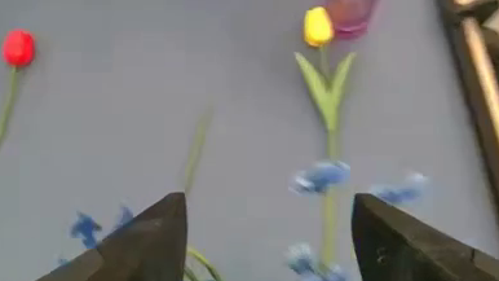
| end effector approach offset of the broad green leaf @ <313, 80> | 42.1 centimeters. |
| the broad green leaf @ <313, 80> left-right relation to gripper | Right. |
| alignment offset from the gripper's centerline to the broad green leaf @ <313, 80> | Right by 8.9 centimeters, down by 5.8 centimeters. |
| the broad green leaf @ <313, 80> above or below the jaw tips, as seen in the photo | Above. |
